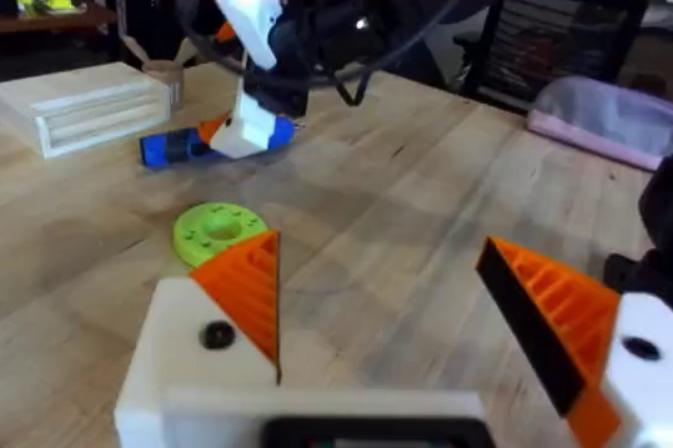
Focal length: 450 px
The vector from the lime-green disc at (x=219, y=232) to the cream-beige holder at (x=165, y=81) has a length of 316 millimeters.
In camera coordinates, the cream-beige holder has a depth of 658 millimeters.
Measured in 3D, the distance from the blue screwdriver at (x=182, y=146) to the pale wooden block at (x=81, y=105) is 146 millimeters.
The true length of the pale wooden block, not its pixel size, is 238 millimeters.
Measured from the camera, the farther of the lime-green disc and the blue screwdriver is the blue screwdriver.
